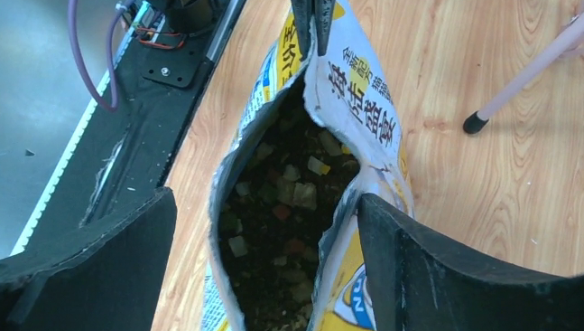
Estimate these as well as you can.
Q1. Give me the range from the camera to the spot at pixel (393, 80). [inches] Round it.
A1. Somewhere near 19 in.

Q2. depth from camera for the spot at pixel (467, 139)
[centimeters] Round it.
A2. About 46 cm from the camera.

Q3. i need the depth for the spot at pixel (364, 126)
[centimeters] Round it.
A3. About 24 cm from the camera.

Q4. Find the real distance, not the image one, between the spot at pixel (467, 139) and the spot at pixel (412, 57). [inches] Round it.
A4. ~5 in

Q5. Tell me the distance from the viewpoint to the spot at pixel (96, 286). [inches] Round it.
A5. The spot at pixel (96, 286) sits about 3 in away.

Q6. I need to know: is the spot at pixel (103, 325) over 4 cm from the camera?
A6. Yes.

